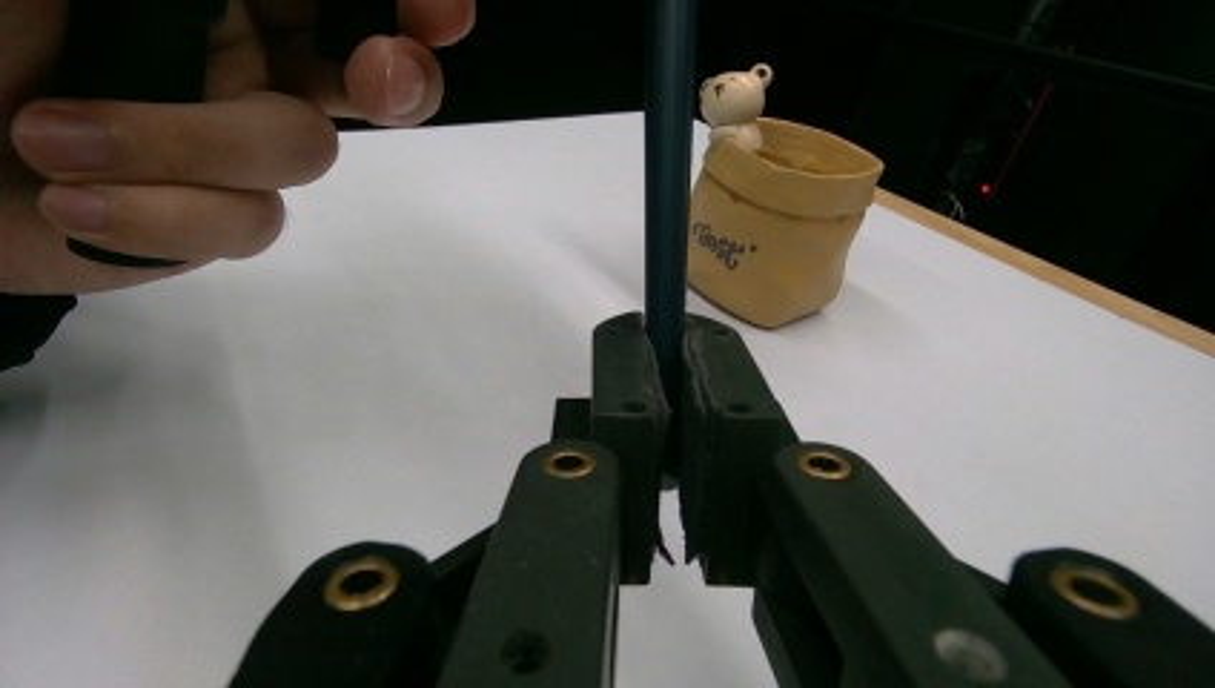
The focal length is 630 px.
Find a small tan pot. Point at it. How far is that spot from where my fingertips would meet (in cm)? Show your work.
Where the fingertips would meet: pixel (655, 379), depth ≈ 11.2 cm
Small tan pot: pixel (783, 196), depth ≈ 25.8 cm
Forward = object depth - fingertip depth = 25.8 - 11.2 = 14.6 cm
Right of the fingertips ≈ 6.5 cm
Down from the fingertips ≈ -6.8 cm
Distance = sqrt(forward^2 + right^2 + down^2) = sqrt(14.6^2 + 6.5^2 + (-6.8)^2) = 17.4 cm
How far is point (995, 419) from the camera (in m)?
0.259
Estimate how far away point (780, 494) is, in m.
0.067
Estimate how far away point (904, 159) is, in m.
1.430
